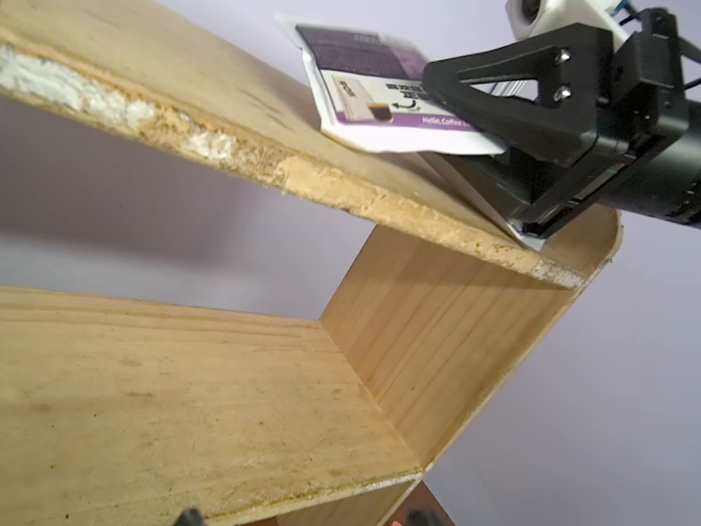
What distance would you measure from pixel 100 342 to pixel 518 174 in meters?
0.301

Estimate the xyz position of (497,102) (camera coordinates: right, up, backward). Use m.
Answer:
(0.069, 0.071, -0.224)

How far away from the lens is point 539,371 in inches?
28.19

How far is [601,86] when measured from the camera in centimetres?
21.8

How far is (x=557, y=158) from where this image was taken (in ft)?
0.737

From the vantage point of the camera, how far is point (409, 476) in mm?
405

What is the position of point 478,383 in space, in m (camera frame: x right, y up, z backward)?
(0.105, -0.094, -0.393)

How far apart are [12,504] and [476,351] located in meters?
0.335

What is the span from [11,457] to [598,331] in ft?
2.274

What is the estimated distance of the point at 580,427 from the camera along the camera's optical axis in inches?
26.62

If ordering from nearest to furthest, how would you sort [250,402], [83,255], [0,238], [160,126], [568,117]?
[160,126]
[568,117]
[250,402]
[0,238]
[83,255]

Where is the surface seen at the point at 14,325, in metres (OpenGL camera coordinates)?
(-0.232, -0.040, -0.287)

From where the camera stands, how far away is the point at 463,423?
0.401 metres

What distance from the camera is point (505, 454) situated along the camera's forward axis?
0.732 m

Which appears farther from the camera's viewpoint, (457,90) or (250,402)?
(250,402)

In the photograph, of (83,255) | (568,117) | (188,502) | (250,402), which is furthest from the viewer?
(83,255)

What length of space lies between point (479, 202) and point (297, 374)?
9.36 inches

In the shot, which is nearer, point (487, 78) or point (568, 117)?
point (568, 117)

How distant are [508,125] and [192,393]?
0.271 meters

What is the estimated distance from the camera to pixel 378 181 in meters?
0.185

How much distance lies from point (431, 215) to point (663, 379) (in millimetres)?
577

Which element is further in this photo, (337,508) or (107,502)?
(337,508)

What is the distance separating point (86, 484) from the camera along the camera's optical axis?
237mm
